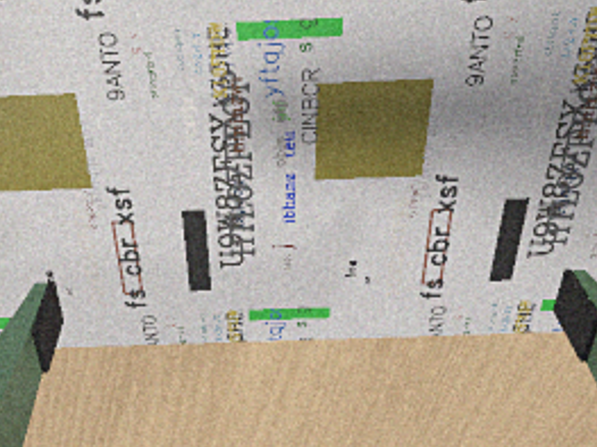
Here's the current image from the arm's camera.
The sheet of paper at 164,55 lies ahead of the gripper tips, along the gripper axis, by 7.6 centimetres.
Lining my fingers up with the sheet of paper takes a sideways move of 3.3 centimetres left.
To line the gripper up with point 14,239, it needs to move 8.3 centimetres left.
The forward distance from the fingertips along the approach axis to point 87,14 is 7.6 centimetres.
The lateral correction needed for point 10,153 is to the left.
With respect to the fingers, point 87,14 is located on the left.
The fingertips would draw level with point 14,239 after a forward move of 7.6 centimetres.
